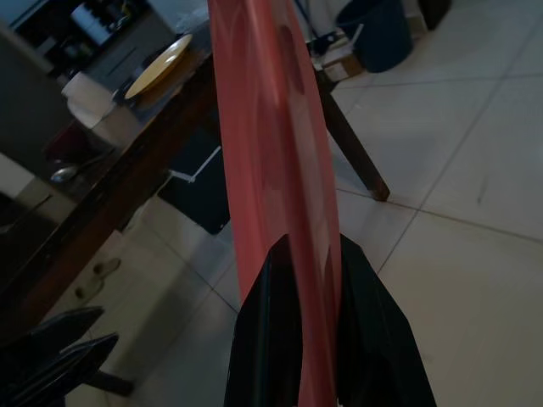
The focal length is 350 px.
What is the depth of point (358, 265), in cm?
8.0
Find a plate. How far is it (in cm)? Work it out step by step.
Pixel: (159, 68)
Edges: (128, 99), (191, 36)
Size in the image = sqrt((191 - 128)^2 + (99 - 36)^2) = 89 px
True size: about 20.9 cm
Depth = focal length * true size / size in the image = 350 * 20.9 / 89 = 82.2 cm
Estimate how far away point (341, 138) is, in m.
0.91
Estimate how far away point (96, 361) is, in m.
0.25
